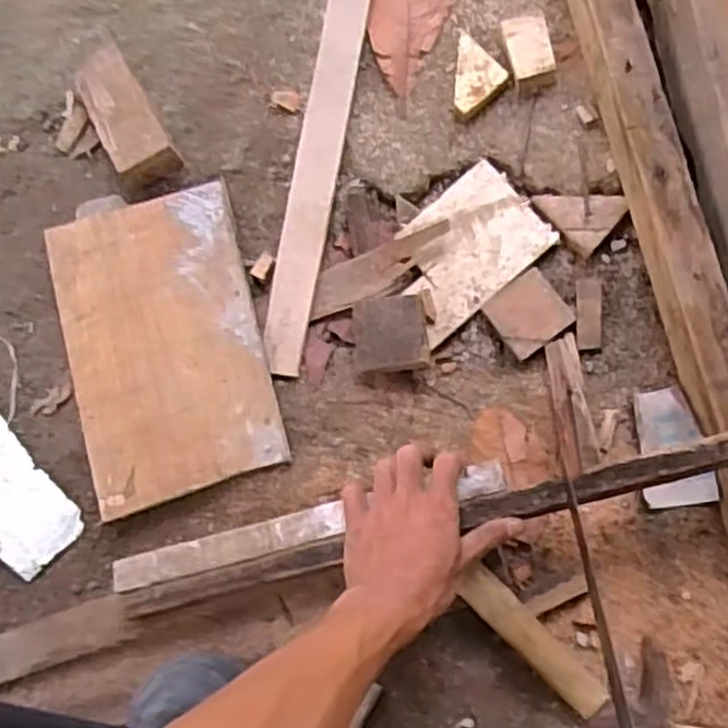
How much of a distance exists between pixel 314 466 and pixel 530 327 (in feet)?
0.732

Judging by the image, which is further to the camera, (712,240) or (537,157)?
(537,157)

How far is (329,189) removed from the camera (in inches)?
29.16

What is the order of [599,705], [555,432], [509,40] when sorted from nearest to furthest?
[599,705], [555,432], [509,40]

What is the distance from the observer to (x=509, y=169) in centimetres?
72.7

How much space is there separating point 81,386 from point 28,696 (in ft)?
0.859

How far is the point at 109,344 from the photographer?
73.1cm

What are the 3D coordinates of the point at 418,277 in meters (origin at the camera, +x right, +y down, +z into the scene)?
(0.050, -0.076, 0.723)

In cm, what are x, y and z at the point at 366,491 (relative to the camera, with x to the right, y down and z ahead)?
(0.2, 9.5, 58.5)

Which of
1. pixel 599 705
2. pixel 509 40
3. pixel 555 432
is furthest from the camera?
pixel 509 40

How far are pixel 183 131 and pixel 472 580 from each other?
1.589 ft

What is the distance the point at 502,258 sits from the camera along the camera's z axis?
716 millimetres

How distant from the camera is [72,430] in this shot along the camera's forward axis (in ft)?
2.403

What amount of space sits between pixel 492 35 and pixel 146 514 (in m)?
0.535

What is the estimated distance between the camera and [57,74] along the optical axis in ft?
2.663

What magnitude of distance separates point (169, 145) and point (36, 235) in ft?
0.510

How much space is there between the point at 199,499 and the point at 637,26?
54.7cm

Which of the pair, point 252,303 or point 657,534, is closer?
point 657,534

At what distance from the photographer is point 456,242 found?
2.371 ft

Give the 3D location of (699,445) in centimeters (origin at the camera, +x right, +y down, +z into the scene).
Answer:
(24.0, 5.8, 55.1)

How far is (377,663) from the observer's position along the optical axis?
1.439 ft

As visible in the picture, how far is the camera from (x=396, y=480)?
1.885ft

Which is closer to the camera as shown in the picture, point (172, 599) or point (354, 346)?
point (172, 599)
